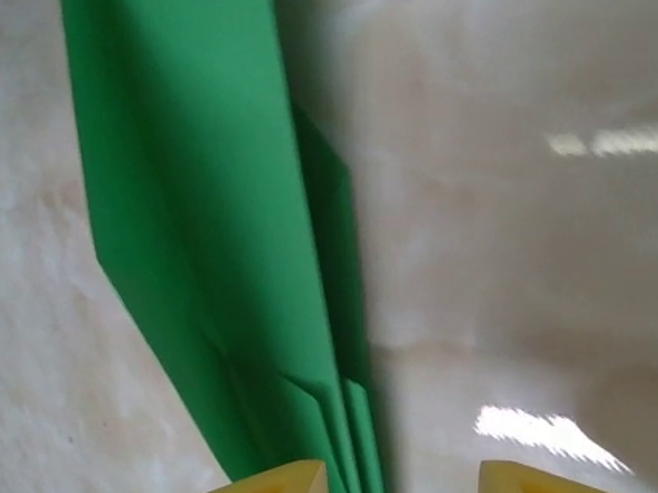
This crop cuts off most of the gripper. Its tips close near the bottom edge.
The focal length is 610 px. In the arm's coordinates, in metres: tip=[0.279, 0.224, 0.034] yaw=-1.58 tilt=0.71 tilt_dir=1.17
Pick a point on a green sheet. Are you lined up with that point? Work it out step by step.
Green sheet: at (230, 256)
Going straight down, the gripper lands at: (492, 426)
Offset right in the picture ≈ -0.061 m
Offset up in the picture ≈ 0.027 m
Picture right, in the arm's axes = (cos(yaw), sin(yaw)) = (cos(-1.58), sin(-1.58)) = (-0.009, -1.000)
Picture up, in the arm's axes = (-sin(yaw), cos(yaw)) = (1.000, -0.009)
Move = offset right × picture right + offset up × picture up = -0.061 × (-0.009, -1.000) + 0.027 × (1.000, -0.009) = (0.028, 0.061) m
Goal = tip + move = (0.279, 0.224) + (0.028, 0.061) = (0.307, 0.285) m
Length of the move = √(0.028² + 0.061²) = 0.067 m
Lined up (within 0.02 m)? 0.067 ≥ 0.02, so no
